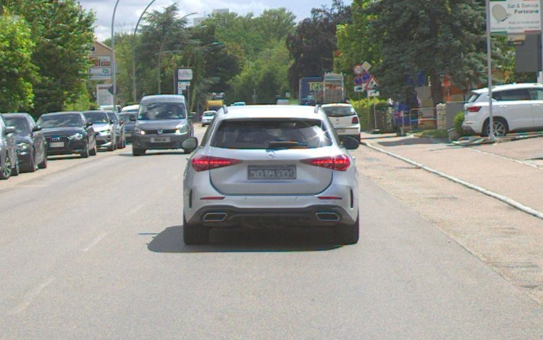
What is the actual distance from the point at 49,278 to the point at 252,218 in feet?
10.3

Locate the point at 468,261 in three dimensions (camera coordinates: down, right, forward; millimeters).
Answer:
(829, 1801, 18706)

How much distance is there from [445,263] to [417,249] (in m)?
1.64

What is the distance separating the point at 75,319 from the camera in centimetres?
1404

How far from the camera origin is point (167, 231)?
23.1 meters

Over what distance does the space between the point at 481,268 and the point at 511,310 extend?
351 cm

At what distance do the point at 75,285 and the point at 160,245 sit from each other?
4708 millimetres

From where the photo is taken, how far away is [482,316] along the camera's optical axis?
14051mm

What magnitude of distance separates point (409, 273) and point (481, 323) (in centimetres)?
405

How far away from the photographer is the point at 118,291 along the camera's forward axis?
638 inches

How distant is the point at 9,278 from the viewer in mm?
17518

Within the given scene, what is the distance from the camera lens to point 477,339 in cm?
1275

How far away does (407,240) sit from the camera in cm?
2142

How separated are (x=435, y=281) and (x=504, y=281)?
0.57m

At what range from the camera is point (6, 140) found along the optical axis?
1687 inches

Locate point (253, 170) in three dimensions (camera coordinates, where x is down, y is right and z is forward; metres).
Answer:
(0.00, -0.17, 19.92)

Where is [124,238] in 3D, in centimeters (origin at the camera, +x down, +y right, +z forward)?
(73, -157, 2206)

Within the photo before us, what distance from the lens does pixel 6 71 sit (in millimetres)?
63501
